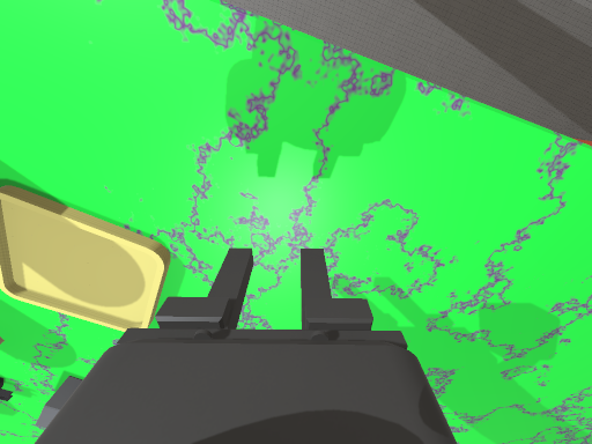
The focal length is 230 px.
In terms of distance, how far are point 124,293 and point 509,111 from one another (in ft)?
3.936

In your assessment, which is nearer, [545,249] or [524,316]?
[545,249]

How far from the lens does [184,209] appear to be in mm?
168

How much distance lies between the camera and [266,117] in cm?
13.5

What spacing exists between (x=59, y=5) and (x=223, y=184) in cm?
11.5

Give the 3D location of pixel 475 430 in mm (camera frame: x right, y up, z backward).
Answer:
(267, -310, -336)

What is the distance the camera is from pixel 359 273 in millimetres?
193

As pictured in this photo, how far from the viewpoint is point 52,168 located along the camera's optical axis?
155 mm

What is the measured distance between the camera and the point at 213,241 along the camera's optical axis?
18.1 centimetres

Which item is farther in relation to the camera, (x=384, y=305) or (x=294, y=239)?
(x=384, y=305)

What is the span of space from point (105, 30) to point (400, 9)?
2.936 feet

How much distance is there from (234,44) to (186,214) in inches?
4.44

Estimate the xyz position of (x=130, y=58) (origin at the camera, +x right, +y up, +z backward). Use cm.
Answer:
(-9.0, 8.9, -12.3)

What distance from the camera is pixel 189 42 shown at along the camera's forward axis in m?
0.119

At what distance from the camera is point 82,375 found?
0.292m

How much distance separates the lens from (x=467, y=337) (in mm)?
230

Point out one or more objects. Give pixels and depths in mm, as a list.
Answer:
- tray (78, 263): 193 mm
